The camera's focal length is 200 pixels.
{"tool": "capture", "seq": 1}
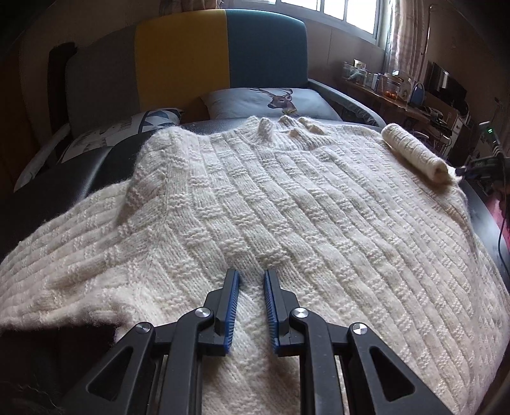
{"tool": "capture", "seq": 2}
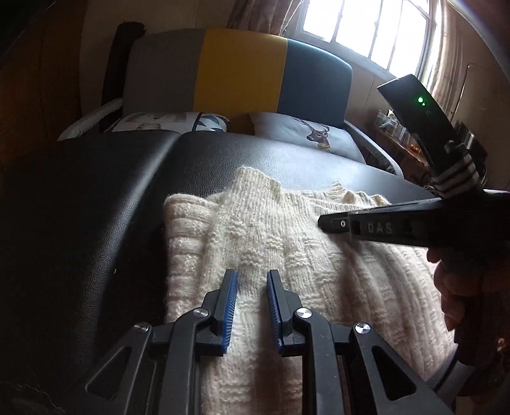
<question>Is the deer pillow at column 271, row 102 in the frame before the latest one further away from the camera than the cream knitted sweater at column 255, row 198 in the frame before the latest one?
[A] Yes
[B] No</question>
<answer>A</answer>
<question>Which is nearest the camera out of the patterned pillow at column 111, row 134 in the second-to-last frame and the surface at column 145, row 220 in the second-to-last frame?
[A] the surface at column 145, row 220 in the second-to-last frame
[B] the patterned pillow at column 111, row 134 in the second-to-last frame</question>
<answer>A</answer>
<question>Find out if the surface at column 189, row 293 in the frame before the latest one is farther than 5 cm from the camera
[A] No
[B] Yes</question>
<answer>B</answer>
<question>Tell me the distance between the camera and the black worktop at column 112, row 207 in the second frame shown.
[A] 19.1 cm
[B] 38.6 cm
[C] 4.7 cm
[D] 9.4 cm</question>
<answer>A</answer>
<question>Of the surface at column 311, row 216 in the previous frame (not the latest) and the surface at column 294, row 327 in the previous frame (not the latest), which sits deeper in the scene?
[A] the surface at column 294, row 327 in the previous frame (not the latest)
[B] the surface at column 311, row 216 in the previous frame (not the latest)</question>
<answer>B</answer>
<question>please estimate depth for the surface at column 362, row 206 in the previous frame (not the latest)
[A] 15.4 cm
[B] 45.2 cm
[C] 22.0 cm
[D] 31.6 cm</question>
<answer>A</answer>
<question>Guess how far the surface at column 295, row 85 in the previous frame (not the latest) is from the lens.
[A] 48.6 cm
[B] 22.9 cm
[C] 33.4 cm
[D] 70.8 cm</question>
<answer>D</answer>
